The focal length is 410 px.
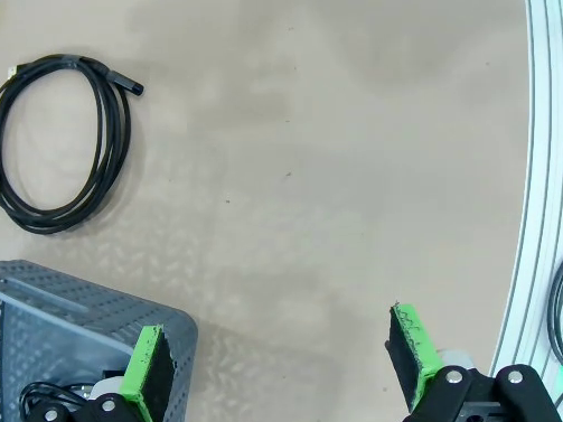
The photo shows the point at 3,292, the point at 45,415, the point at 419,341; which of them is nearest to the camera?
the point at 45,415

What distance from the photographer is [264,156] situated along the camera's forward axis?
0.325 meters

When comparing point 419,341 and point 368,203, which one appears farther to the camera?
point 368,203

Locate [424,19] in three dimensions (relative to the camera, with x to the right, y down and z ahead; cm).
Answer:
(13.5, -17.8, 33.4)

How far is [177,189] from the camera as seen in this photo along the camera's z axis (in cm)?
32.2

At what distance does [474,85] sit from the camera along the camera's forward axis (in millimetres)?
333

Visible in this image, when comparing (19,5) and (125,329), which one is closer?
(125,329)

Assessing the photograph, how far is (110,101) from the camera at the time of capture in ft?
1.033

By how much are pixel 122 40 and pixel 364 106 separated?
0.732 ft

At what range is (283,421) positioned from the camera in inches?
12.44

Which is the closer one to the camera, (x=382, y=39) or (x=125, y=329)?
(x=125, y=329)

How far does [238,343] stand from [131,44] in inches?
10.85

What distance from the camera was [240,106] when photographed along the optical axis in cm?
32.6

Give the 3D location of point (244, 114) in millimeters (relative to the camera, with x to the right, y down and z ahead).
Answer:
(-30, -79, 326)

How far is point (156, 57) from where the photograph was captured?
1.068ft

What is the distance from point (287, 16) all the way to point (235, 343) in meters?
0.283

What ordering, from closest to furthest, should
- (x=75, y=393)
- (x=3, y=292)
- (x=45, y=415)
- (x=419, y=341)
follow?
(x=45, y=415), (x=419, y=341), (x=3, y=292), (x=75, y=393)

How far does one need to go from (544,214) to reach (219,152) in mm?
435

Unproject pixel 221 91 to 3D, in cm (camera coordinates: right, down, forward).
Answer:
(-5.0, -10.0, 32.6)

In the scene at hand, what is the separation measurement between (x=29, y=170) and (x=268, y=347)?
0.862ft

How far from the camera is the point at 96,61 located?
0.313 meters

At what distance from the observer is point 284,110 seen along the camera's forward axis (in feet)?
1.072

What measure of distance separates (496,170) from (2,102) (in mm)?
462
